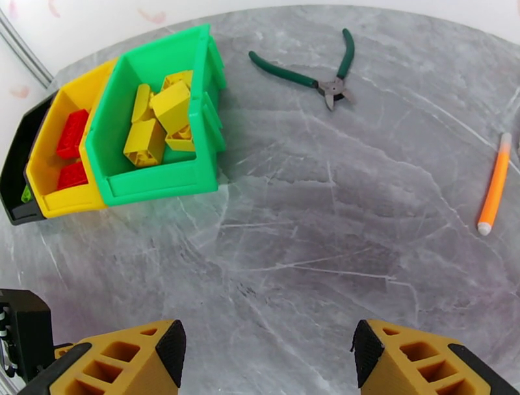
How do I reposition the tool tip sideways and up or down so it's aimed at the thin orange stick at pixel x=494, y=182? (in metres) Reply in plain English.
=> Needs 0.220 meters to the right and 0.011 meters up to point at the thin orange stick at pixel x=494, y=182.
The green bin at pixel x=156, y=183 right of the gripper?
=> No.
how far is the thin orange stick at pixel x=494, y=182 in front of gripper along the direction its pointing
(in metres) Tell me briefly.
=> The thin orange stick at pixel x=494, y=182: 0.121 meters.
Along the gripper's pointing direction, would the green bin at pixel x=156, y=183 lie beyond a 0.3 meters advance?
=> No.
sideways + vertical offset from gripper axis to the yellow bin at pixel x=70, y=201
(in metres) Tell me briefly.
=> You'd move 0.215 meters to the left and 0.026 meters down.
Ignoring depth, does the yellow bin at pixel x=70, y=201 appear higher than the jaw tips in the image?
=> Yes.
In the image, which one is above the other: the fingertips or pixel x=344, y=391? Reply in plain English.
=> The fingertips appear above pixel x=344, y=391 in the image.
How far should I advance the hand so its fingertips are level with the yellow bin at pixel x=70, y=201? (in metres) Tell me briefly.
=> Still 0.153 meters.
